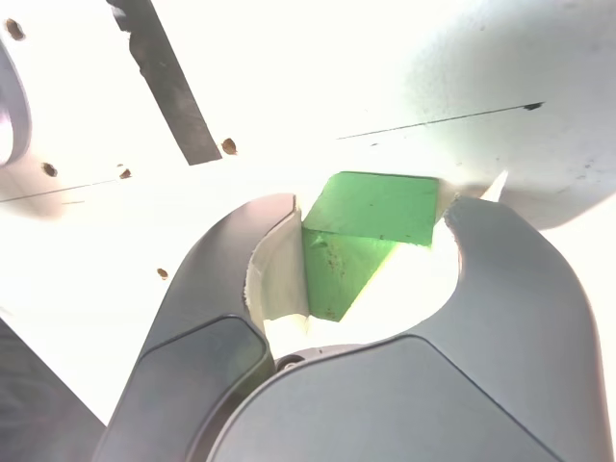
[request] Depth to the table at x=318, y=57, please. Use a full sentence.
[reply] Looking through the camera, the table at x=318, y=57 is about 128 millimetres away.
[request] Estimate, in the real 3D scene, the distance from the table at x=318, y=57 to pixel x=218, y=386. Use a full sentence.
[reply] The real-world distance between the table at x=318, y=57 and pixel x=218, y=386 is approximately 109 millimetres.
[request] Let me know the depth of pixel x=207, y=115. Use a full sentence.
[reply] Pixel x=207, y=115 lies at roughly 154 millimetres from the camera.
[request] Give the 3D distance separating pixel x=120, y=381 and pixel x=128, y=416. Use a full sentence.
[reply] Pixel x=128, y=416 lies at a distance from pixel x=120, y=381 of about 330 millimetres.
[request] distance from pixel x=207, y=115 to pixel x=491, y=305? Tell me briefly.
[reply] Straight-line distance, pixel x=207, y=115 to pixel x=491, y=305: 129 millimetres.
